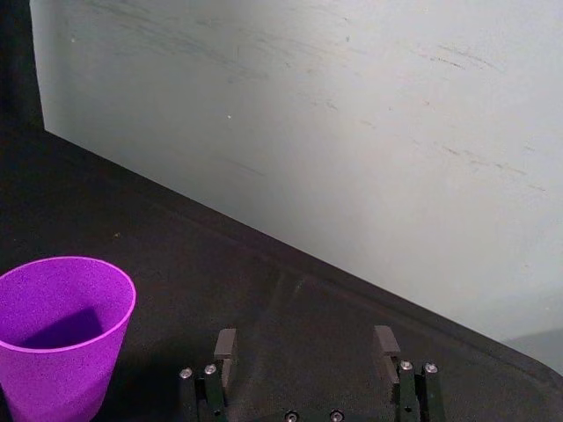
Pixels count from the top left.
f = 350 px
> distance from camera to the spot at pixel <438, 323> (metres)?
0.385
> distance from camera to the cup @ <59, 329> (metres)?
0.208
> distance from camera to the spot at pixel <376, 403> (metres)?
0.285
> distance from camera to the spot at pixel <212, 106> (metres)?
0.723
> distance from camera to the spot at pixel <352, 217> (metres)?
0.717
> distance from camera to the spot at pixel <404, 54> (metres)?
0.580
> Could you estimate how far the spot at pixel <87, 63> is from the camera (metres)?
0.786
> depth of the spot at pixel <183, 48>
Answer in metres.
0.698
